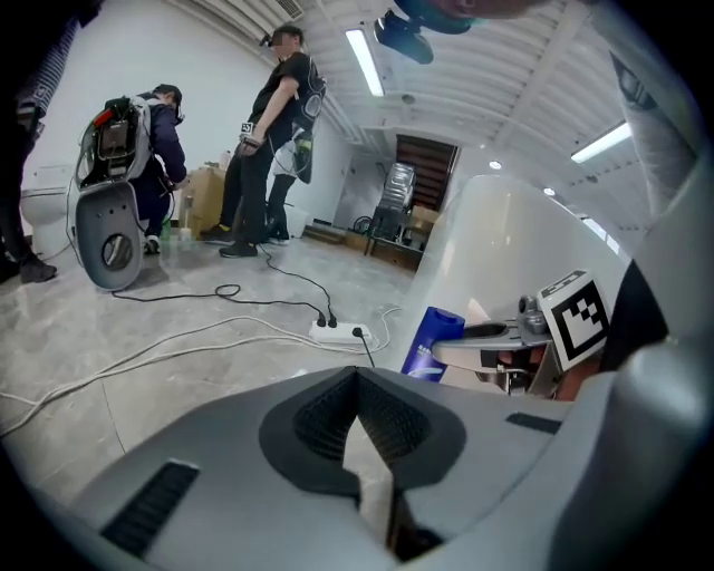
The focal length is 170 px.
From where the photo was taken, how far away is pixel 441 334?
0.606 feet

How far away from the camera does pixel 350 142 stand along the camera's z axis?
351.7 cm

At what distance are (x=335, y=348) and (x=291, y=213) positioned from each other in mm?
2671

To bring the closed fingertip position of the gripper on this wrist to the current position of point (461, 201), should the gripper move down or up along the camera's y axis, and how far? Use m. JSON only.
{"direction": "up", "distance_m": 0.234}

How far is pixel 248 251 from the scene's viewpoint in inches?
44.94

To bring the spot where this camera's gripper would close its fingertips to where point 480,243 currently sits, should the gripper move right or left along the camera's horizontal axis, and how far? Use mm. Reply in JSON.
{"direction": "right", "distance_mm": 238}

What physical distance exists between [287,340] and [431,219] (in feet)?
10.20

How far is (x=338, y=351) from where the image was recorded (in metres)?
0.53

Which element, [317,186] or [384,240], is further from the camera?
[317,186]

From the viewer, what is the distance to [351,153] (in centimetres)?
401.7

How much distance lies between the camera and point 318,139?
2.77 metres

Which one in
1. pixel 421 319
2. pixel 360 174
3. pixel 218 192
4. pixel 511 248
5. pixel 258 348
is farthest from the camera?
pixel 360 174

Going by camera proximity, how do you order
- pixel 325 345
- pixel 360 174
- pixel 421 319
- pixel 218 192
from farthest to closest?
pixel 360 174
pixel 218 192
pixel 325 345
pixel 421 319

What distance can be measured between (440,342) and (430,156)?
450.2cm

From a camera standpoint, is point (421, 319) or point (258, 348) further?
point (258, 348)

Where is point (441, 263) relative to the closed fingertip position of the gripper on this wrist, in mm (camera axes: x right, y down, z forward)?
(178, -99, 231)

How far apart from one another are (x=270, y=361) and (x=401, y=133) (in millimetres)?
4252

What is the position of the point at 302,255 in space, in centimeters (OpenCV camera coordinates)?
(-52.2, -28.9, 162.3)

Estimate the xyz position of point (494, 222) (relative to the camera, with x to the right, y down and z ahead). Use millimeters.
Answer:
(268, -121, 260)

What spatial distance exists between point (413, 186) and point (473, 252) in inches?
145.26

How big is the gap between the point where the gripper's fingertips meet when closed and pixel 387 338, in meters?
0.62

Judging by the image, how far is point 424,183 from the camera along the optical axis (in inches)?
151.09

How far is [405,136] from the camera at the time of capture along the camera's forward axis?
9.561 feet

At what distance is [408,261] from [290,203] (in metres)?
2.53

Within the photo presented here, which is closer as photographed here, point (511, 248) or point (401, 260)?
point (511, 248)

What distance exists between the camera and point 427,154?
3093 mm

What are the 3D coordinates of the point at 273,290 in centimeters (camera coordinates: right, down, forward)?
(-40.3, 2.8, 78.8)
